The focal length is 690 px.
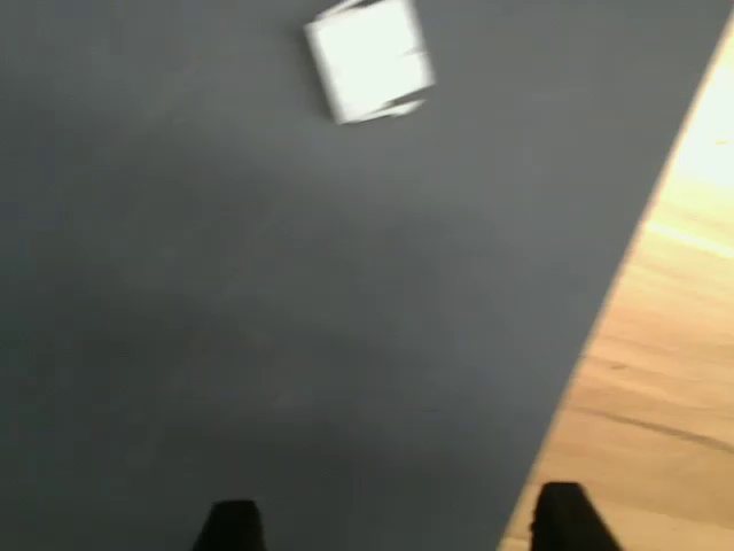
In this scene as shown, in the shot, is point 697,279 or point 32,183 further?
point 697,279

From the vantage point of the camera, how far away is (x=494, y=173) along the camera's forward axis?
7.75 inches

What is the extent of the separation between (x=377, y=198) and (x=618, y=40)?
78mm

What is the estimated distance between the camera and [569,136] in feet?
0.647

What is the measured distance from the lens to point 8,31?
170mm

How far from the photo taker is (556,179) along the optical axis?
20.0cm

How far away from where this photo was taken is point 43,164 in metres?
0.179

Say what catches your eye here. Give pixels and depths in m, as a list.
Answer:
- small white blocky plastic terminal (369,59): 0.173 m

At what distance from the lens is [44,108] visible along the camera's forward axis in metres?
0.176

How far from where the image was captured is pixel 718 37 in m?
0.197

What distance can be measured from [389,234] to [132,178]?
70 millimetres

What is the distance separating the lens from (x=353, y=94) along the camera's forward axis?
0.573ft

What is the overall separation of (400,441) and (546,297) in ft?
0.204

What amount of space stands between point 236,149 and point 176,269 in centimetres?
3.7

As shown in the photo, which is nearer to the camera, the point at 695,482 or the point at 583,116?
the point at 583,116

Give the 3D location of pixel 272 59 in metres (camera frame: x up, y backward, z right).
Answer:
(0.056, -0.180, -0.025)

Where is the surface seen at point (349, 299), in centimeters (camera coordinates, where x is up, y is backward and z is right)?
(-0.6, -20.0, -0.6)
